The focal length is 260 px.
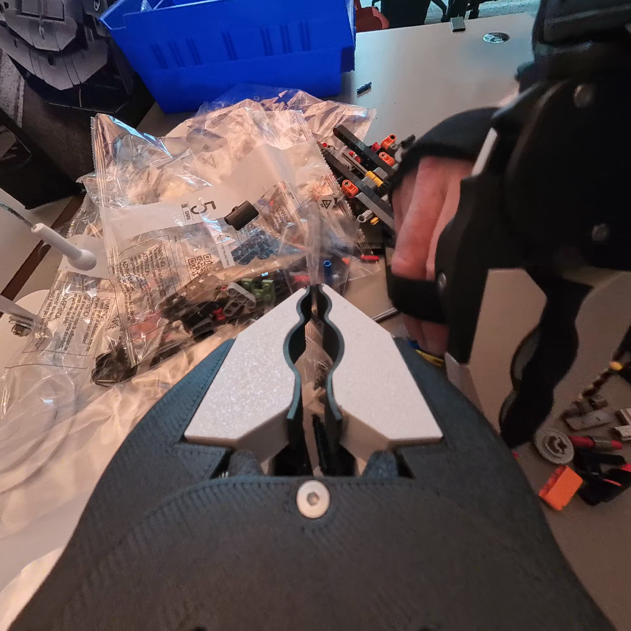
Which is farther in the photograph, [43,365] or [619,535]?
[43,365]

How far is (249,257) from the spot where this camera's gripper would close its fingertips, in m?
0.071

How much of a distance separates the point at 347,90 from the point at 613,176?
0.395 meters

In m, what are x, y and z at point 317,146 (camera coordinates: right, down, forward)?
(0.002, -0.149, 0.233)

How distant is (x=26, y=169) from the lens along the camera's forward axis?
0.288m

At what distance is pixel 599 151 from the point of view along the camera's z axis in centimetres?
8.0

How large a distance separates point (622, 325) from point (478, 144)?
0.093 metres

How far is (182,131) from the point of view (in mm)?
290

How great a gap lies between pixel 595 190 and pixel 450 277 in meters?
0.049

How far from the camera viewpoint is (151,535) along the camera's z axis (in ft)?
0.147

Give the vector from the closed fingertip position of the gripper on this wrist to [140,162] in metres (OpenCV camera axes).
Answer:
(-0.158, -0.122, 0.087)

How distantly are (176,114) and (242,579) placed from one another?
0.525 metres

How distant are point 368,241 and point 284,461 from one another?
0.191 meters

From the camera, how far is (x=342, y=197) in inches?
8.87

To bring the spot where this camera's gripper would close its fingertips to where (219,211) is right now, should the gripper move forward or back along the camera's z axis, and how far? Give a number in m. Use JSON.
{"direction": "forward", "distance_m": 0.069}

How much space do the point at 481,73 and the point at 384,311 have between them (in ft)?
1.260

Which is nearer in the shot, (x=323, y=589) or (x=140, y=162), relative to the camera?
(x=323, y=589)

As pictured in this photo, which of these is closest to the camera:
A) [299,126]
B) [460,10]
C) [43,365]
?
[43,365]

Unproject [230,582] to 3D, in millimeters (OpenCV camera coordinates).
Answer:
(-13, 40, 40)

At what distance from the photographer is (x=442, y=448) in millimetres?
62

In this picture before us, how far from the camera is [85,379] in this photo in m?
0.191

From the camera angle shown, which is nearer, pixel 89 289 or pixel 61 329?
pixel 61 329

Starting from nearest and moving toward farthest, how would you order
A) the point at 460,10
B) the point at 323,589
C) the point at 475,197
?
the point at 323,589 < the point at 475,197 < the point at 460,10

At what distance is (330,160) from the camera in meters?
0.235

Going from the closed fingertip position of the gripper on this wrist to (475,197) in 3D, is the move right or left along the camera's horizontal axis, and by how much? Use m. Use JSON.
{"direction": "right", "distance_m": 0.053}

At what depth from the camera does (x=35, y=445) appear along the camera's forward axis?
0.177m

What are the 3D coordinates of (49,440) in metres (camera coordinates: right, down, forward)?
(-0.180, 0.085, 0.179)
